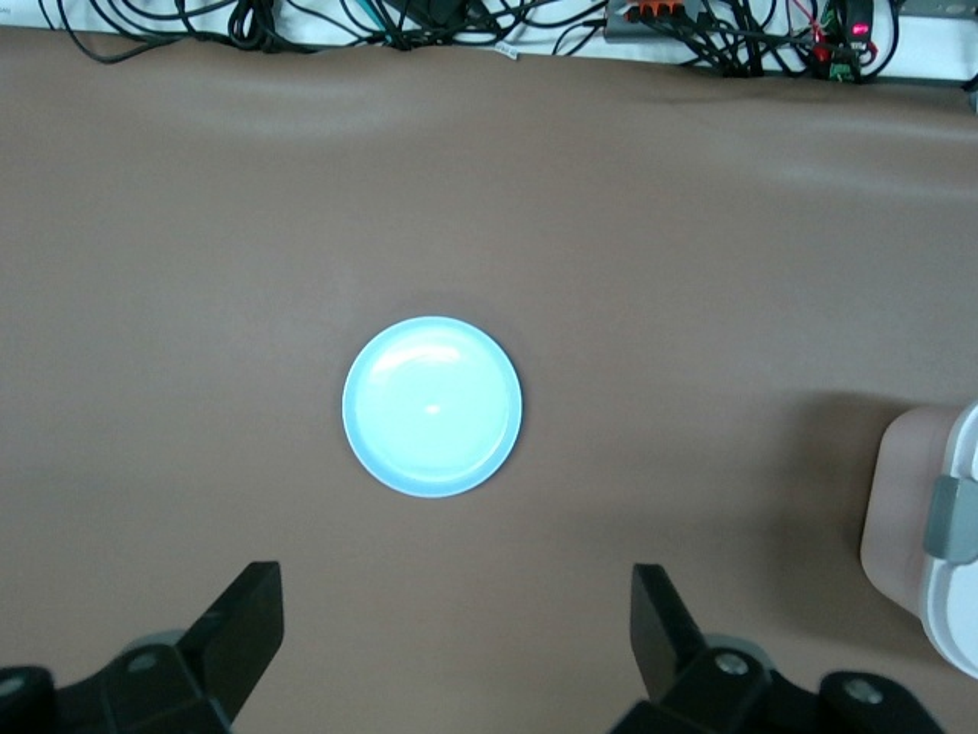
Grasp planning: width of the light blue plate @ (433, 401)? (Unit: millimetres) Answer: ~185 mm
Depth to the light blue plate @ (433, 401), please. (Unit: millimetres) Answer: ~621 mm
